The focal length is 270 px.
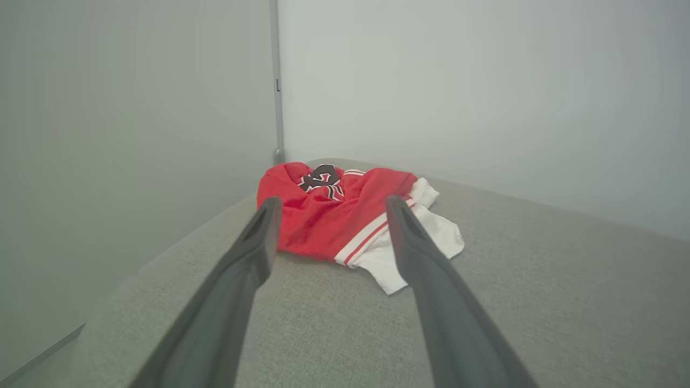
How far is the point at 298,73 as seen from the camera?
813 millimetres

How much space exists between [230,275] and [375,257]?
23.7cm

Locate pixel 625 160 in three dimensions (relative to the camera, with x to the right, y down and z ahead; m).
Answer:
(0.602, -0.050, 0.533)

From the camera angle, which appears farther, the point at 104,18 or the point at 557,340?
the point at 104,18

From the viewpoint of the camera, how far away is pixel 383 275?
0.274 meters

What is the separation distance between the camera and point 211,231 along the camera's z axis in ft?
1.169

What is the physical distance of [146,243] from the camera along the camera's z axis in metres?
0.566

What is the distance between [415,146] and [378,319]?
567 millimetres

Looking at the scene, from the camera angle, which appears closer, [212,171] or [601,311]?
[601,311]

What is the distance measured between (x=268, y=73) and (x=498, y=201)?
0.718m

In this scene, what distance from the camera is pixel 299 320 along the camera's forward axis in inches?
9.39

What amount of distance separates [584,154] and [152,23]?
0.935 m

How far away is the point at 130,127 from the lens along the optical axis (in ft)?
1.606

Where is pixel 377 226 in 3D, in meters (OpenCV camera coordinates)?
(0.038, 0.049, 0.307)

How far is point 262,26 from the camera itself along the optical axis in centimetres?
73.7

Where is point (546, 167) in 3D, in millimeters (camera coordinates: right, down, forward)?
(476, -39, 606)

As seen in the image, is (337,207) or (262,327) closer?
(262,327)

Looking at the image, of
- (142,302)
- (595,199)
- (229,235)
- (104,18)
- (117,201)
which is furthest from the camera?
(595,199)

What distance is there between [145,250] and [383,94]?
0.687m

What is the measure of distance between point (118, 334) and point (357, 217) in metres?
0.256

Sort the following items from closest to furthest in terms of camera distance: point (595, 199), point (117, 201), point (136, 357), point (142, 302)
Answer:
point (136, 357)
point (142, 302)
point (117, 201)
point (595, 199)

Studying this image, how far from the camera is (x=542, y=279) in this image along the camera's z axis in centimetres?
27.8

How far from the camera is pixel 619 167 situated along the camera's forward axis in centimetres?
54.3
